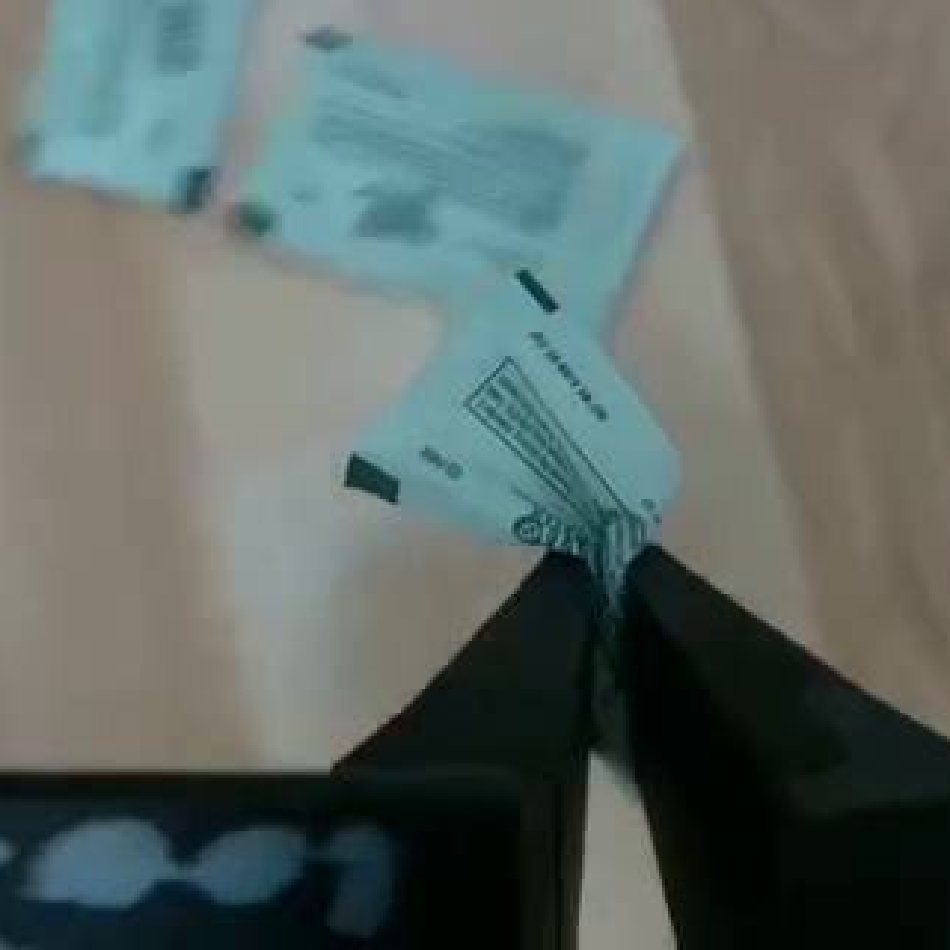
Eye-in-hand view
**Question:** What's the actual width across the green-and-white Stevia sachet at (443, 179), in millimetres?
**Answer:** 34

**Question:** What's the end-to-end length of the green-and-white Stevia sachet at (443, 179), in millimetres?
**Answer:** 62

